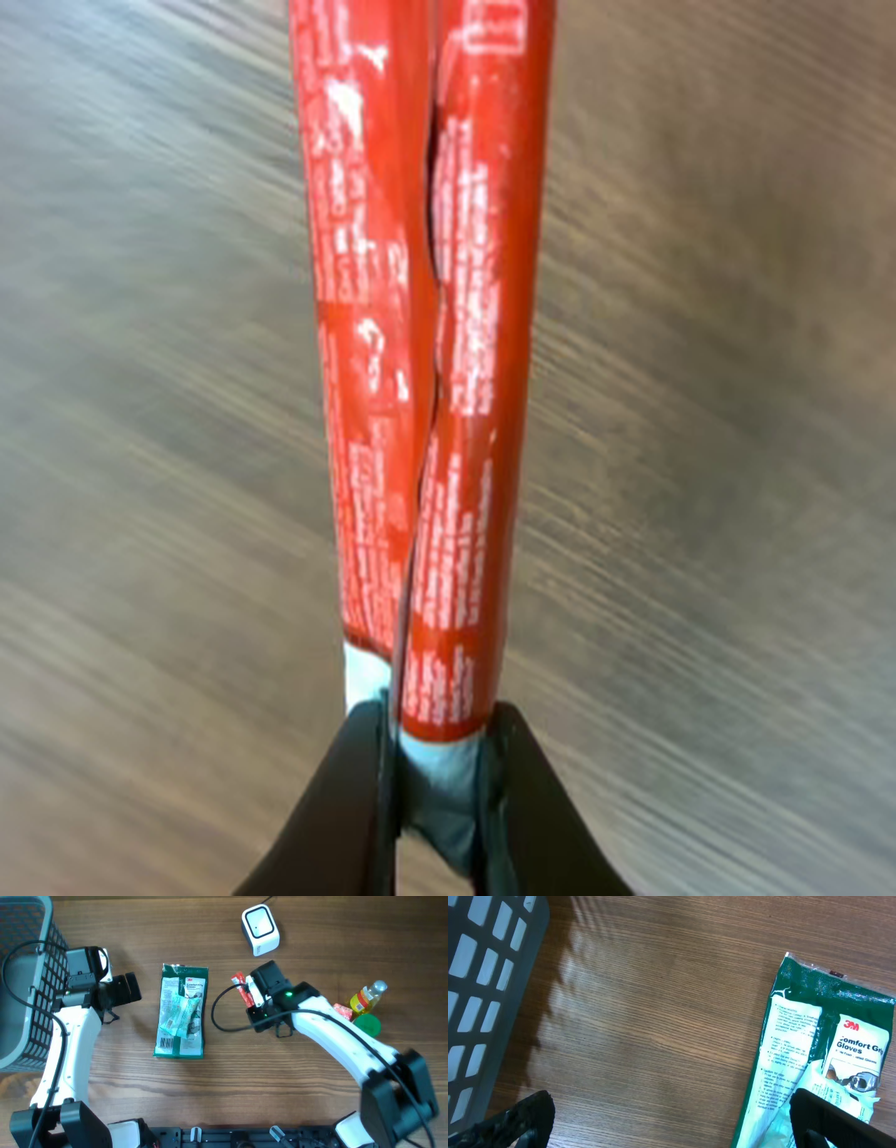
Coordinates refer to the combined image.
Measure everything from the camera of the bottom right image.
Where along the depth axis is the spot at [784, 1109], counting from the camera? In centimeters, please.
Its depth is about 22.4 centimeters.
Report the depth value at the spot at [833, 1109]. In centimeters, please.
Depth: 7.6 centimeters.
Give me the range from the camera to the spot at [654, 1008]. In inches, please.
Maybe 9.5 inches.
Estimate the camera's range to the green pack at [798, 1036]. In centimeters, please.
Depth: 22.8 centimeters.
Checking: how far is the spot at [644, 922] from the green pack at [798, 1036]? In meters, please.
roughly 0.202 meters
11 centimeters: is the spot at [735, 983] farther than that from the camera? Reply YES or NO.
YES.
